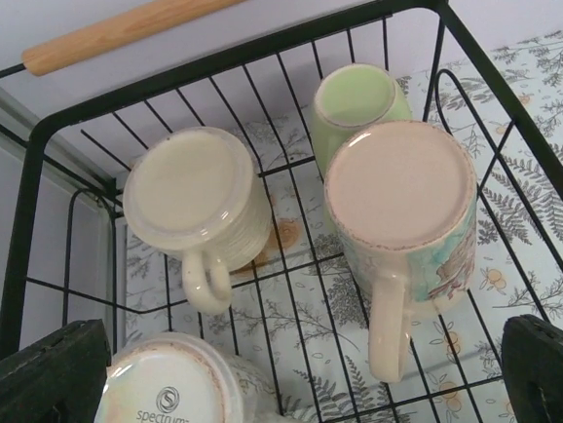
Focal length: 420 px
In a left-right flipped copy of this image, is the tall mug located at x=400, y=199 to the right or left of the gripper?
Left
Which side, right or left, should the arm veer to avoid clipping the tall mug located at x=400, y=199?
Left
